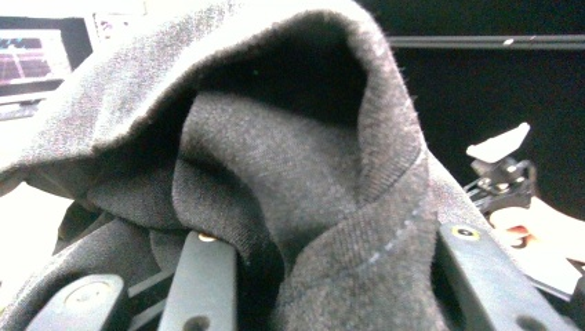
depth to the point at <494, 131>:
0.967 m.
